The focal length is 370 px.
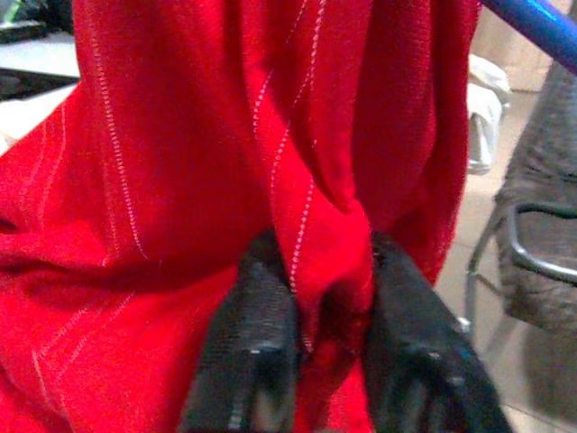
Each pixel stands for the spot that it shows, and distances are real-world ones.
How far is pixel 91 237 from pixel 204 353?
3.19 inches

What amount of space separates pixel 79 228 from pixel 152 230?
3.4 centimetres

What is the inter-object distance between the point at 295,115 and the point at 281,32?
0.02 meters

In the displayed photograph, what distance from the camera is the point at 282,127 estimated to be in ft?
0.23

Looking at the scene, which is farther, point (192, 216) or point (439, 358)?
point (192, 216)

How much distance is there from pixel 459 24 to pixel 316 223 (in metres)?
0.05

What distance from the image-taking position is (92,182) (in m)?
0.12

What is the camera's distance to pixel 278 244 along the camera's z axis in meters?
0.07

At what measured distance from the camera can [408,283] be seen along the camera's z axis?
66 millimetres

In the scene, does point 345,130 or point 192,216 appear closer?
point 345,130

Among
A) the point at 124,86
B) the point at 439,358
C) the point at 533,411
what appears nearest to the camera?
the point at 439,358

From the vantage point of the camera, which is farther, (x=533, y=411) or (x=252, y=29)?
(x=533, y=411)

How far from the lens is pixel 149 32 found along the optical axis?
0.276ft

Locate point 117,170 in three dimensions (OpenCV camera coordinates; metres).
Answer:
(-0.048, -0.013, 0.100)

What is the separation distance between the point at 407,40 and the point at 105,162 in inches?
3.29

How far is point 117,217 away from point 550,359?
114.0cm

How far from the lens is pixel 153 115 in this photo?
9.3 centimetres

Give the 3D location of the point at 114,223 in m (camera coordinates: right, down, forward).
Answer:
(-0.053, 0.002, 0.108)

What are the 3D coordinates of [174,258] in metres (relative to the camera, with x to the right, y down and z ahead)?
(-0.035, 0.013, 0.110)

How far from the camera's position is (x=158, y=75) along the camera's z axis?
88mm

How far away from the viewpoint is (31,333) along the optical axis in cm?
11.2

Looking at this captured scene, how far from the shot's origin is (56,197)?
126 mm

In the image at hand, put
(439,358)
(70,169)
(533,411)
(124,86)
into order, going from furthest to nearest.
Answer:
(533,411) → (70,169) → (124,86) → (439,358)
